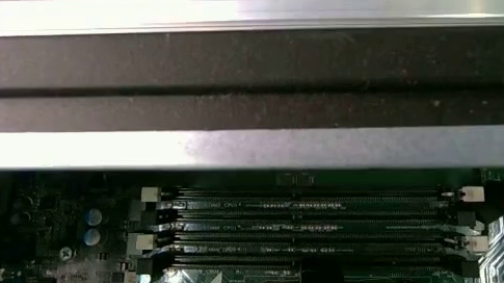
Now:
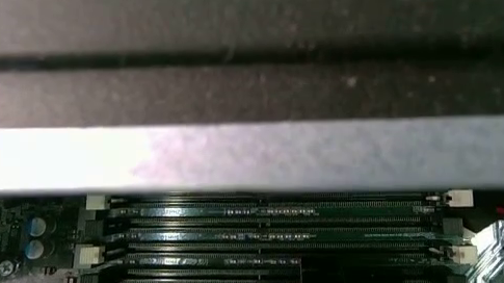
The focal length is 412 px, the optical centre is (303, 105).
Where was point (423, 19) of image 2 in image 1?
[479, 66]
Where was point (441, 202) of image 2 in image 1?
[455, 197]
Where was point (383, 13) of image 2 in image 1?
[456, 62]
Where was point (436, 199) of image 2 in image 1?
[451, 195]
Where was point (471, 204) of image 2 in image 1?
[482, 199]
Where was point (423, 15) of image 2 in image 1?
[479, 64]
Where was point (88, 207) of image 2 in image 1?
[143, 199]
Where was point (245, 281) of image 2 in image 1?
[280, 267]
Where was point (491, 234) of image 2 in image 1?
[499, 227]
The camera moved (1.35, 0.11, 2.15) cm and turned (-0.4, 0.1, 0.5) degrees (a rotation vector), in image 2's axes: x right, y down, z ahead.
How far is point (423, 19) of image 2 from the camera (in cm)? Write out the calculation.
In image 1: (479, 66)
Lens distortion: small
Without the rotation = (479, 66) rotated by (0.4, -0.1, -0.5) degrees = (478, 62)
Disparity in x = 478 - 423 = 55 px
Pixels from centre = 478 - 303 = 175 px
Depth = (focal length * move right - pixels from centre * move ahead) / disparity = (412 * 1.35 - 175 * 2.15) / 55 = (556.2 - 376.25) / 55 = 179.95 / 55 = 3.3 cm
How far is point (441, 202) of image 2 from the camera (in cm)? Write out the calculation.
In image 1: (455, 197)
Lens distortion: small
Without the rotation = (455, 197) rotated by (0.4, -0.1, -0.5) degrees = (455, 193)
Disparity in x = 455 - 441 = 14 px
Pixels from centre = 455 - 303 = 152 px
Depth = (focal length * move right - pixels from centre * move ahead) / disparity = (412 * 1.35 - 152 * 2.15) / 14 = (556.2 - 326.8) / 14 = 229.4 / 14 = 16.4 cm
